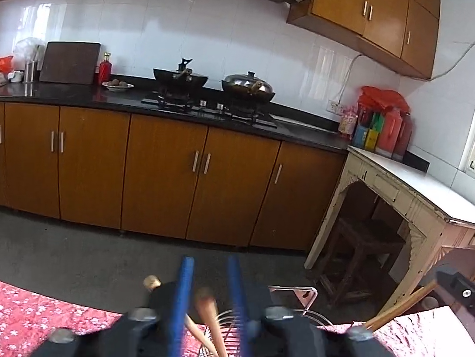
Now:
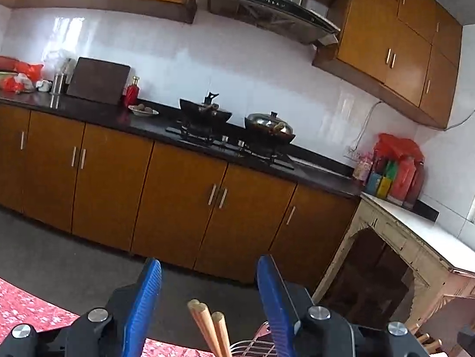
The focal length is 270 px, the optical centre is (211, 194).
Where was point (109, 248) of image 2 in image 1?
[100, 228]
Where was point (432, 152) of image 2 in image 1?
[417, 102]
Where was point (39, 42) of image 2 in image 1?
[7, 35]
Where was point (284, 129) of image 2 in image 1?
[263, 88]
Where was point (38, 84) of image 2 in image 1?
[10, 76]
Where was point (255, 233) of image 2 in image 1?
[244, 196]
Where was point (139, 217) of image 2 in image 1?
[125, 193]
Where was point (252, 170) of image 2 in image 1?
[234, 132]
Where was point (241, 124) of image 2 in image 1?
[219, 87]
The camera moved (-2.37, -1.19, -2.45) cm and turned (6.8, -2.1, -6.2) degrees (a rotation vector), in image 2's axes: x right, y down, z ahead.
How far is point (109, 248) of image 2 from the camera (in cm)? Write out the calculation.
Match in image 1: (100, 228)
Lens distortion: too large to triangulate
Depth by eye ≈ 148.3 cm
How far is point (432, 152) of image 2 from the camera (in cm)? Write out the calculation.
Match in image 1: (417, 102)
Lens distortion: too large to triangulate
Depth by eye ≈ 155.4 cm
